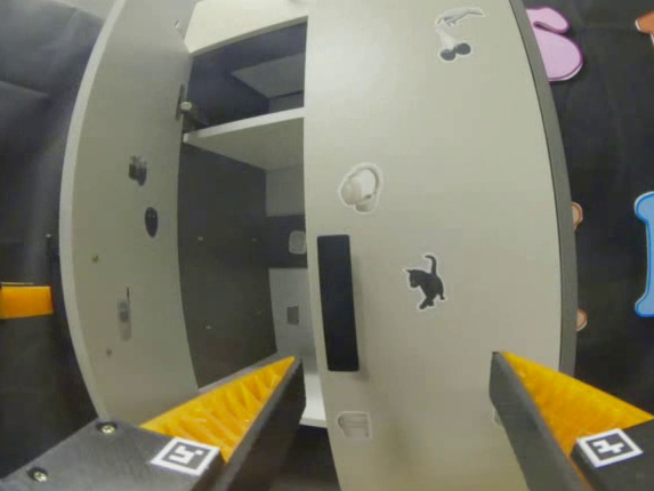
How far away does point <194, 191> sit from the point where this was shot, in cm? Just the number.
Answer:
53.0
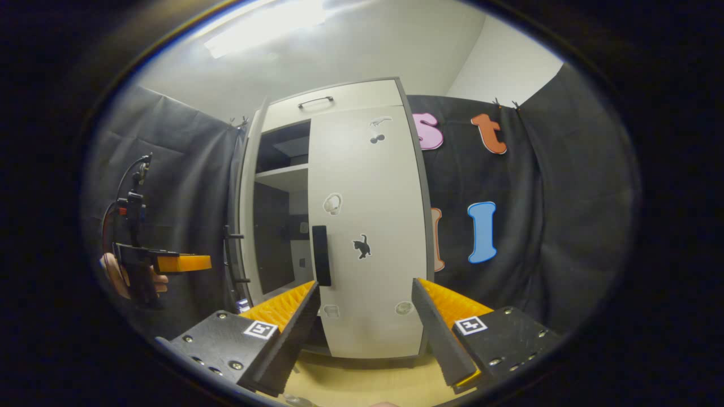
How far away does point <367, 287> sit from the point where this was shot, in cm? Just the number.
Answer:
34.0
